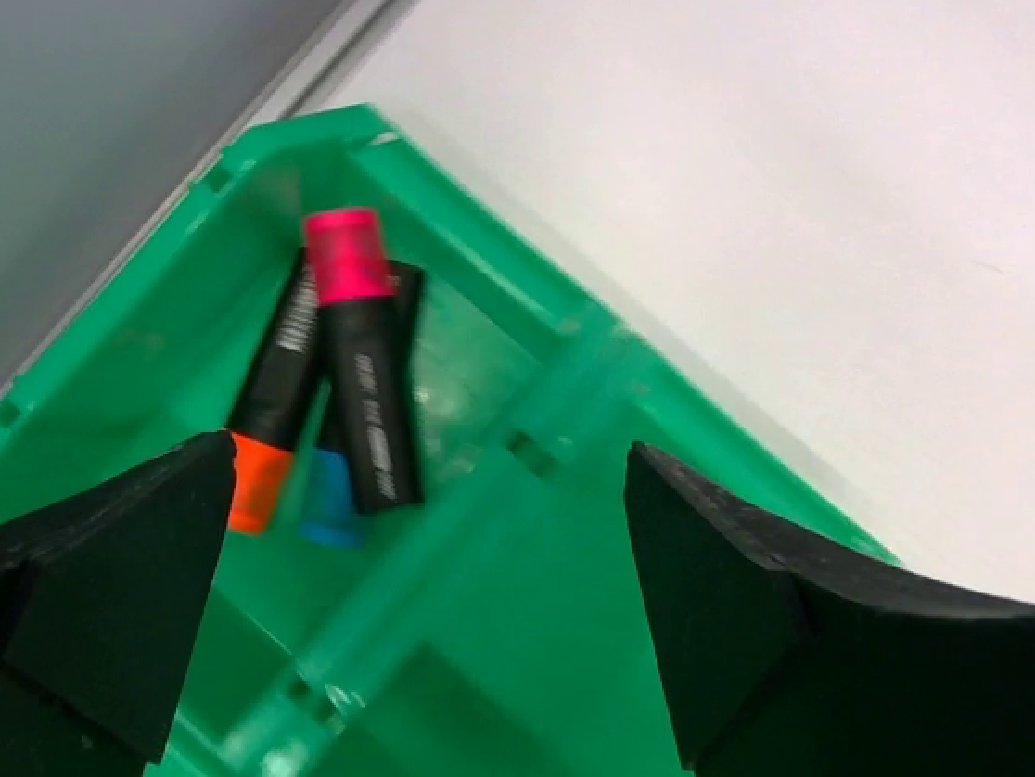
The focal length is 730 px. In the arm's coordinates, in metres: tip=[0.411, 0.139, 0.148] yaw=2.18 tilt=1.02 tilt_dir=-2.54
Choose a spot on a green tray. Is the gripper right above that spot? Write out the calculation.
Green tray: at (460, 664)
Spot straight below the gripper: (434, 466)
Error right in the picture ≈ 0.011 m
Error up in the picture ≈ -0.072 m
Picture right, in the arm's axes = (cos(yaw), sin(yaw)) = (cos(2.18), sin(2.18)) = (-0.572, 0.820)
Picture up, in the arm's axes = (-sin(yaw), cos(yaw)) = (-0.820, -0.572)
Move = error right * picture right + error up * picture up = 0.011 * (-0.572, 0.820) + (-0.072) * (-0.820, -0.572) = (0.053, 0.050) m
Target = tip + move = (0.411, 0.139) + (0.053, 0.050) = (0.464, 0.189) m
Distance to move = sqrt(0.053^2 + 0.050^2) = 0.073 m
Lined up (within 0.02 m)? 0.073 >= 0.02, so no
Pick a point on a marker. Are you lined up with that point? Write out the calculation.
Marker: at (357, 308)
Spot straight below the gripper: (434, 466)
Error right in the picture ≈ -0.027 m
Error up in the picture ≈ 0.053 m
Picture right, in the arm's axes = (cos(yaw), sin(yaw)) = (cos(2.18), sin(2.18)) = (-0.572, 0.820)
Picture up, in the arm's axes = (-sin(yaw), cos(yaw)) = (-0.820, -0.572)
Move = error right * picture right + error up * picture up = -0.027 * (-0.572, 0.820) + 0.053 * (-0.820, -0.572) = (-0.028, -0.052) m
Target = tip + move = (0.411, 0.139) + (-0.028, -0.052) = (0.383, 0.087) m
Distance to move = sqrt((-0.028)^2 + (-0.052)^2) = 0.059 m
Lined up (within 0.02 m)? 0.059 >= 0.02, so no
